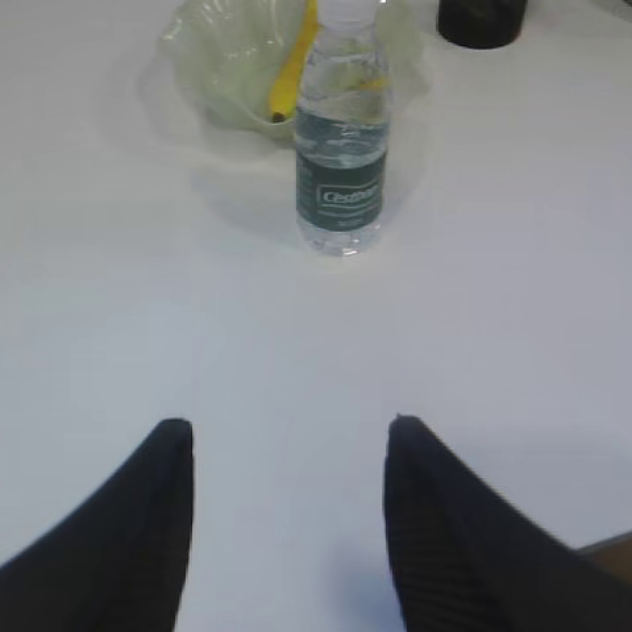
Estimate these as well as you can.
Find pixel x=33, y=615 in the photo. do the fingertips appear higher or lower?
higher
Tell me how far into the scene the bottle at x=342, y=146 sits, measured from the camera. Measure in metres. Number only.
0.380
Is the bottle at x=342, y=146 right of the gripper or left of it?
right
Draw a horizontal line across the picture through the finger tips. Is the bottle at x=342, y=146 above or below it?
above
